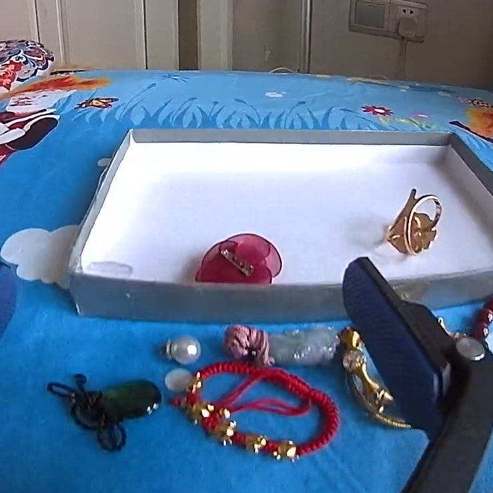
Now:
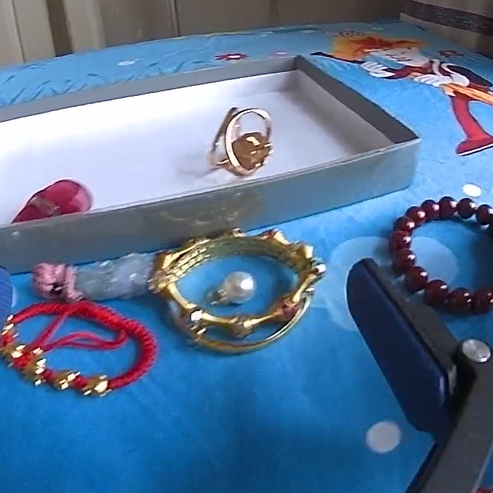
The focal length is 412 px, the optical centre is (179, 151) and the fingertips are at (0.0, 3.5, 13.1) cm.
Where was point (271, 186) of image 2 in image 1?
[442, 280]
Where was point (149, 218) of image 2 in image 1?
[337, 291]
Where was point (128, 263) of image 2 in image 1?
[319, 335]
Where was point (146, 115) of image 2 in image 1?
[308, 168]
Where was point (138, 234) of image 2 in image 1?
[321, 302]
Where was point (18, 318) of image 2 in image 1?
[204, 375]
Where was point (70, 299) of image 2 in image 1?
[264, 365]
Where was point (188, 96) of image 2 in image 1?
[348, 155]
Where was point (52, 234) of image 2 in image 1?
[247, 296]
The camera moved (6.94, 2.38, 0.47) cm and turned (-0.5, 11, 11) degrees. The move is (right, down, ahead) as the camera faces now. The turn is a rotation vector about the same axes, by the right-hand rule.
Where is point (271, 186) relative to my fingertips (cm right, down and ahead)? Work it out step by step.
Match in image 1: (442, 280)
Lens distortion: too large to triangulate
Depth by eye ≈ 19.2 cm
Right of the camera = (x - centre x) * depth / focal length = (271 - 179) * 19.2 / 412 = 4.3 cm
Down from the camera = (y - centre y) * depth / focal length = (186 - 151) * 19.2 / 412 = 1.6 cm
Offset = (right, down, depth) - fingertips = (4.3, 1.6, 19.2) - (0.0, 3.5, 13.1) = (4.3, -1.9, 6.1) cm
Between the fingers? no
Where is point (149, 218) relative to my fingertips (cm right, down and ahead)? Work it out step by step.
Match in image 1: (337, 291)
Lens distortion: too large to triangulate
Depth by eye ≈ 18.7 cm
Right of the camera = (x - centre x) * depth / focal length = (149 - 179) * 18.7 / 412 = -1.4 cm
Down from the camera = (y - centre y) * depth / focal length = (218 - 151) * 18.7 / 412 = 3.0 cm
Offset = (right, down, depth) - fingertips = (-1.4, 3.0, 18.7) - (0.0, 3.5, 13.1) = (-1.4, -0.5, 5.6) cm
Between the fingers? no
